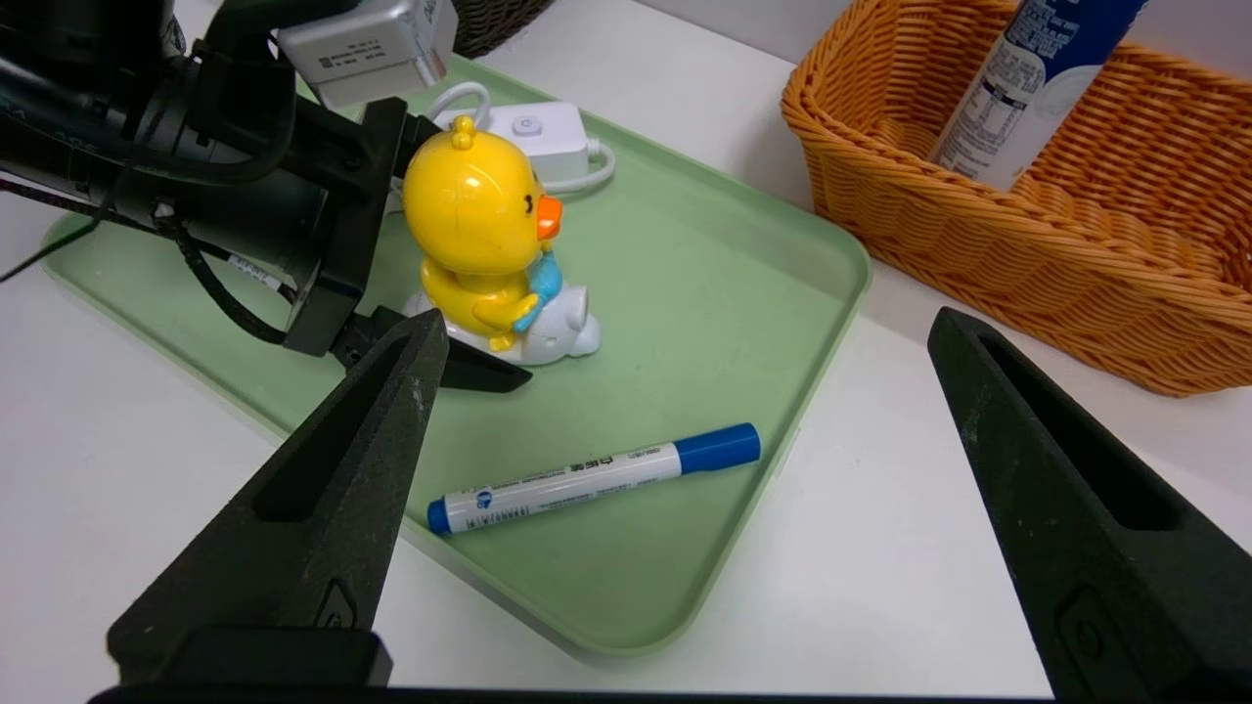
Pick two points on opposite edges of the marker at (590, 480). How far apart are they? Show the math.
Physical span ~ 14.5 cm
Edge pixels: (427, 519), (759, 440)
Apparent span = sqrt((759 - 427)**2 + (519 - 440)**2) = 341 px
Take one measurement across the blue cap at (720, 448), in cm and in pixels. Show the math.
Physical span ~ 3.7 cm
Edge pixels: (680, 459), (759, 439)
Apparent span = sqrt((759 - 680)**2 + (459 - 439)**2) = 81 px
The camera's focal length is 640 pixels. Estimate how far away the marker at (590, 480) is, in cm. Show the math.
Depth = focal length * physical span / apparent span = 640 * 14.5 / 341 = 27.2 cm
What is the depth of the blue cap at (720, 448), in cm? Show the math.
Depth = focal length * physical span / apparent span = 640 * 3.7 / 81 = 29.2 cm
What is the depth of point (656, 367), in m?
0.320
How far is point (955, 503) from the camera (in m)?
0.291
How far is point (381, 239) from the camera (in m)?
0.355
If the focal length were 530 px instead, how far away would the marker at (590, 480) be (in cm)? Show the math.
Depth = focal length * physical span / apparent span = 530 * 14.5 / 341 = 22.5 cm
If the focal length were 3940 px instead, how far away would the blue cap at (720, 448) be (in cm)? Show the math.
Depth = focal length * physical span / apparent span = 3940 * 3.7 / 81 = 180.0 cm
